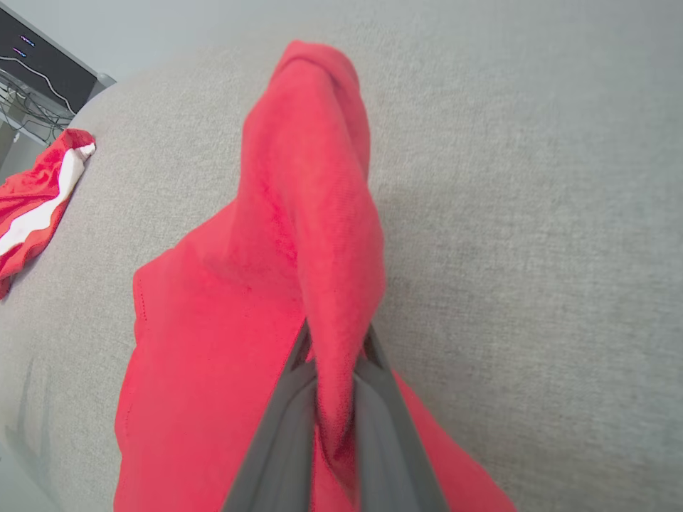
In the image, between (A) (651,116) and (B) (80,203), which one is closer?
(A) (651,116)

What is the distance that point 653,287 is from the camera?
0.12 meters

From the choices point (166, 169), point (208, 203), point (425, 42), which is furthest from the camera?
point (166, 169)

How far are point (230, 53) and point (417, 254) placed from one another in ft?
0.98

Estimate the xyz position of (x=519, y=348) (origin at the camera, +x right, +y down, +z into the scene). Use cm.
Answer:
(6.8, 3.6, 13.7)

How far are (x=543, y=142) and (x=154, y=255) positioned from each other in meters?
0.26

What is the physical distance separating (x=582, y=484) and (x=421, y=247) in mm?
105

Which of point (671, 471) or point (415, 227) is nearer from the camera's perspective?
point (671, 471)

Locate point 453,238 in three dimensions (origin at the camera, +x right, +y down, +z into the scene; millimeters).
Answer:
(51, -8, 163)

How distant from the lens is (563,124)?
0.16 metres

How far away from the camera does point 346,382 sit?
0.235 feet

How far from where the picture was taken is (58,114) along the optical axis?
48.78 inches

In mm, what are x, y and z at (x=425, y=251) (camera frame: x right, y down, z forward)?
(39, -2, 167)

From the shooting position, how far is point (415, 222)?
0.17 m

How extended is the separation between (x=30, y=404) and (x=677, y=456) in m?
0.46

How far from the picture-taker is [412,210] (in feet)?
0.58

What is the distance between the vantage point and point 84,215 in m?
0.36

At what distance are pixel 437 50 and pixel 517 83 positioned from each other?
0.06 m

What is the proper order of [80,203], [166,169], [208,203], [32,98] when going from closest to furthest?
[208,203] < [166,169] < [80,203] < [32,98]

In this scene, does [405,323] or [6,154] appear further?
[6,154]

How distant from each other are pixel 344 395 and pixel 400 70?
0.21 m

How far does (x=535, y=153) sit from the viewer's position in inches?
6.31

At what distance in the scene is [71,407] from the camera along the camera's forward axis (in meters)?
0.28
